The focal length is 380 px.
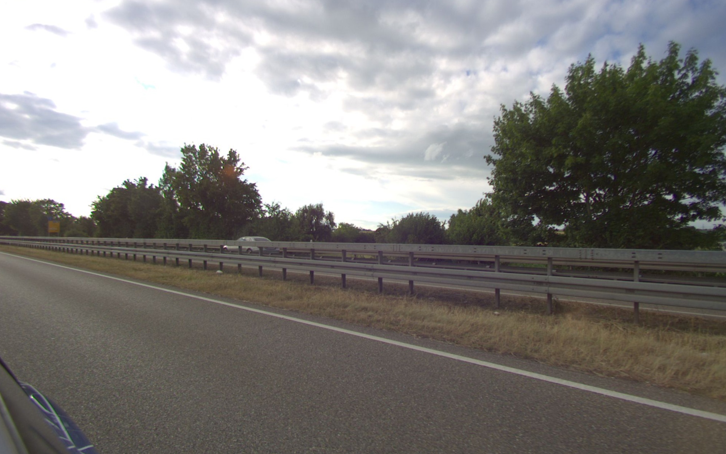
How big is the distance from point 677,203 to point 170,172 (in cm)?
4531

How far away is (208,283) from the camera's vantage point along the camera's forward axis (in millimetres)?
10740

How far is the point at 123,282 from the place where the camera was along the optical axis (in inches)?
451

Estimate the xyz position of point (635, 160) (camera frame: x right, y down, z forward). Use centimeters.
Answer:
(1189, -283, 1684)

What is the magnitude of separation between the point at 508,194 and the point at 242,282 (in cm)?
1396

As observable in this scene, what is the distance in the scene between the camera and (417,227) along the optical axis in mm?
37365

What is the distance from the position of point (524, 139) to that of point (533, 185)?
7.55ft

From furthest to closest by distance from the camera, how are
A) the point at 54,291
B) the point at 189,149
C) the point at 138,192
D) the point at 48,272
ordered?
the point at 138,192 → the point at 189,149 → the point at 48,272 → the point at 54,291

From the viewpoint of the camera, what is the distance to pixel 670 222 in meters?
16.0

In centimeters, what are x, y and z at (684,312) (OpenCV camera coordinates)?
(574, 148, 691)

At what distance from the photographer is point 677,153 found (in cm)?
1677

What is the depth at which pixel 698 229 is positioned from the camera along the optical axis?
1735 cm

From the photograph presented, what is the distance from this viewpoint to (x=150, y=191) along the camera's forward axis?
52265 mm

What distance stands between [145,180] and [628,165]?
54770 mm

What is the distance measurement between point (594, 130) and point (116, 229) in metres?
64.1

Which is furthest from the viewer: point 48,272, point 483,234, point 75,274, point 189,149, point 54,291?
point 189,149

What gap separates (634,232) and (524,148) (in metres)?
5.74

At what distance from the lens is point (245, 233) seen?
35.3 meters

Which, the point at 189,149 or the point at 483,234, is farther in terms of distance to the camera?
the point at 189,149

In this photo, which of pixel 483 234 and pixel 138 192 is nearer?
pixel 483 234

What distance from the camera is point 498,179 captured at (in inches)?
736

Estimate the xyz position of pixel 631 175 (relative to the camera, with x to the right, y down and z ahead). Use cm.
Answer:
(1226, -228, 1764)

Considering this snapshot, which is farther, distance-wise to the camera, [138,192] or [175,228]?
[138,192]
